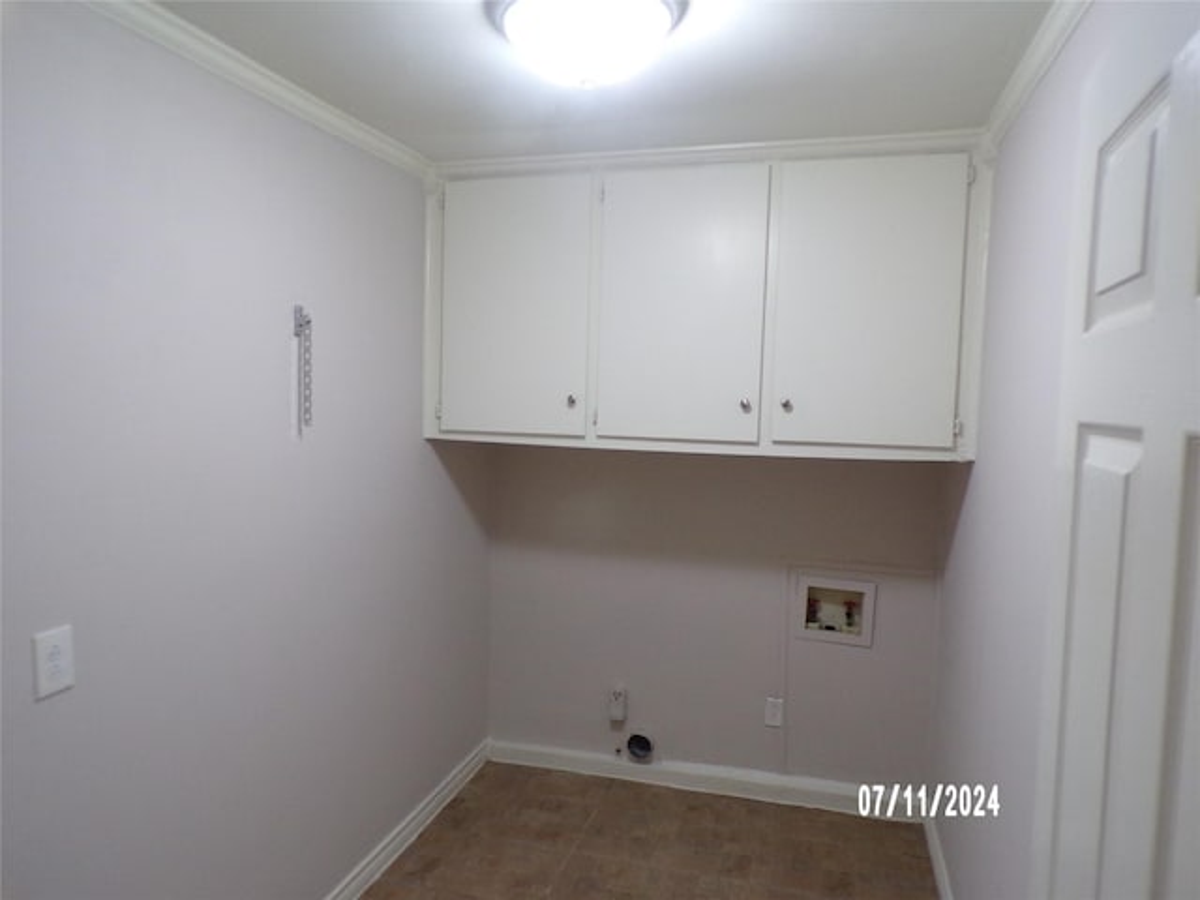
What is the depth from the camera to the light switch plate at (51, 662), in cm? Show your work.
Opposite edges: (53, 627), (54, 695)
Actual size across the line of sight ≈ 11.8 cm
Size in the image = √((54 - 53)² + (695 - 627)²) = 68 px
Focal length ≈ 690 px
Distance = focal length · actual size / size in the image = 690 · 11.8 / 68 = 119.7 cm
